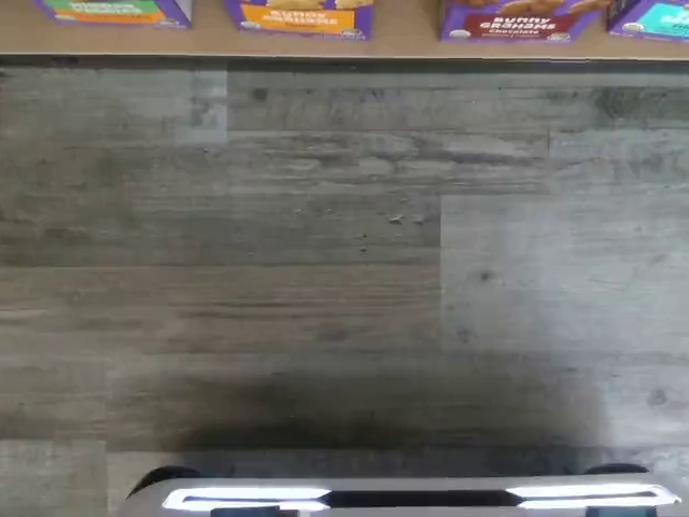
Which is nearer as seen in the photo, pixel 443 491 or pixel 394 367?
pixel 443 491

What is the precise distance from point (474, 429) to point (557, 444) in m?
0.10

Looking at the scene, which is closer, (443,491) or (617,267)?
(443,491)

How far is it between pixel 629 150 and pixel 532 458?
1.231 feet

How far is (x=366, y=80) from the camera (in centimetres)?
75.4

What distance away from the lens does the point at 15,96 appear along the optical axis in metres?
0.75

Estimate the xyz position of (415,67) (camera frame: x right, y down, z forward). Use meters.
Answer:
(0.071, -0.235, 0.755)

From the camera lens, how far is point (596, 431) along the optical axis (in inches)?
30.08

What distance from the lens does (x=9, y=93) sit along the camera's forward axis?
2.461ft

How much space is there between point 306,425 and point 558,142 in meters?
0.44

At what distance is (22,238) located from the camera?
75.4 centimetres

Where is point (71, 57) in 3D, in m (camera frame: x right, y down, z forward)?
(-0.323, -0.243, 0.749)

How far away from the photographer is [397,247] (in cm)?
75.6

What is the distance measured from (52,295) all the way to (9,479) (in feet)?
0.72

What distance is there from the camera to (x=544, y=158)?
0.76 m

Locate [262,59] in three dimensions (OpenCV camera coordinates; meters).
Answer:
(-0.105, -0.242, 0.750)

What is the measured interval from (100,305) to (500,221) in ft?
1.55

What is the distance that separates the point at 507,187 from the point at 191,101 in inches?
14.96

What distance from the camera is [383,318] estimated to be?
29.84 inches

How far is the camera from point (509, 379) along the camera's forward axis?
76.1 centimetres

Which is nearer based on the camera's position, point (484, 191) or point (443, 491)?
point (443, 491)
